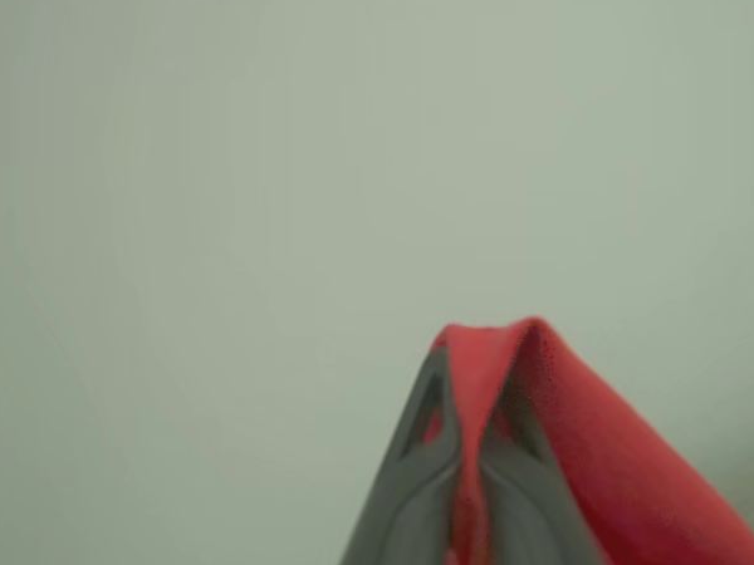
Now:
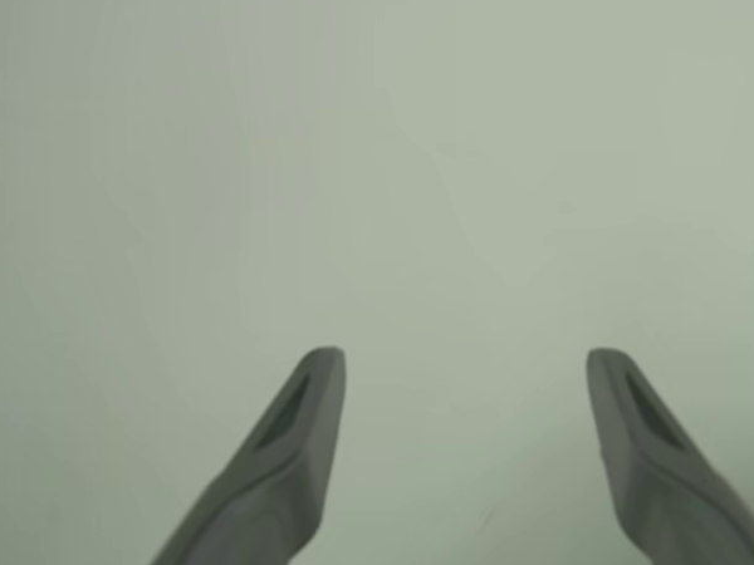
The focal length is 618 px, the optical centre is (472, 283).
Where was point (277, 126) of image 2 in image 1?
[150, 296]
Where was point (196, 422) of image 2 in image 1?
out of view
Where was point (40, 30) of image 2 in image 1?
out of view
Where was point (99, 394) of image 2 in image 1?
out of view
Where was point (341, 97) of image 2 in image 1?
[205, 253]
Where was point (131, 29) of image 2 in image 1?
out of view
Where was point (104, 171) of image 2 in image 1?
out of view
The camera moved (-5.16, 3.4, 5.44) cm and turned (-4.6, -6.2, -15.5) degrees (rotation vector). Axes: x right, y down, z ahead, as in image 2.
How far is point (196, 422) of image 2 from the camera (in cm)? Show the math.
Same point in image 1: out of view, so can't triangulate
Depth ≈ 62.1 cm
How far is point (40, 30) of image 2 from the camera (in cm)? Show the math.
Same point in image 1: out of view, so can't triangulate
Depth ≈ 49.2 cm
